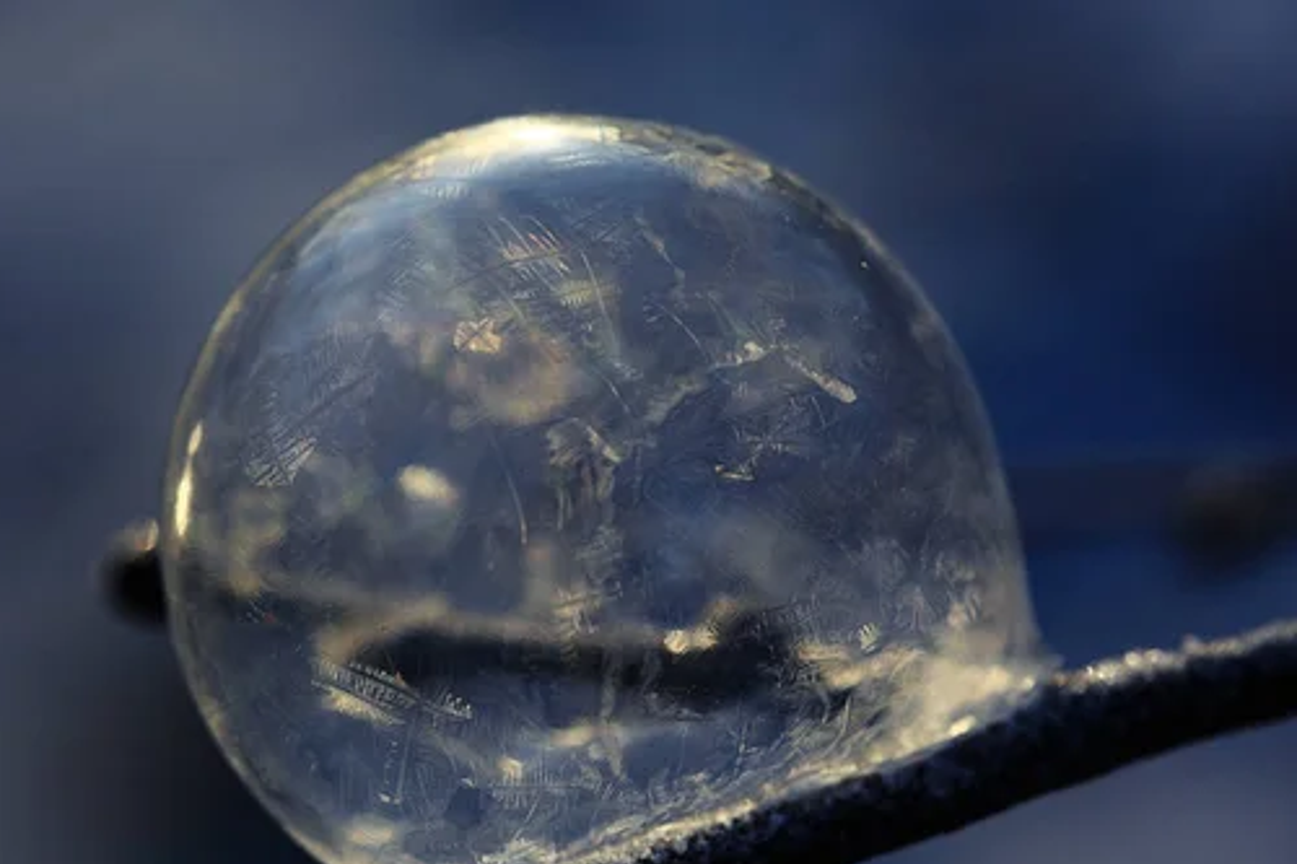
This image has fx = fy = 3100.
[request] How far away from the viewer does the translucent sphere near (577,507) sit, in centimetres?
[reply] 14.2 centimetres
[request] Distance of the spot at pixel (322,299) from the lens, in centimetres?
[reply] 15.0 centimetres
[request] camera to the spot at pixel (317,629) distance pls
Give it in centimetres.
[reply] 14.6 centimetres
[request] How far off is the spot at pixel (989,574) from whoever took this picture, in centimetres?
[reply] 15.2 centimetres
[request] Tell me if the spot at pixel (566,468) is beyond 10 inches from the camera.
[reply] no
